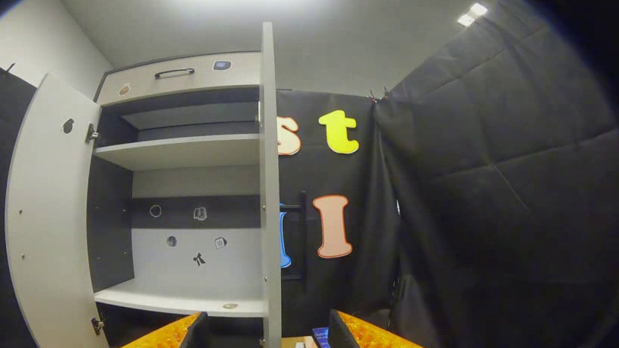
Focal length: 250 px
3D dist the surface at 118,104 to the surface at 247,136	19 cm
3D dist the surface at 181,52 to the surface at 183,170	52 cm
3D dist the surface at 453,285 to the surface at 232,288	38 cm
the surface at 181,52 depth (from camera)	58 cm
camera range to the surface at 232,288	30 cm
the surface at 453,285 depth from viewpoint	34 cm
the surface at 325,231 depth (from camera)	51 cm
estimated depth of the surface at 118,104	23 cm
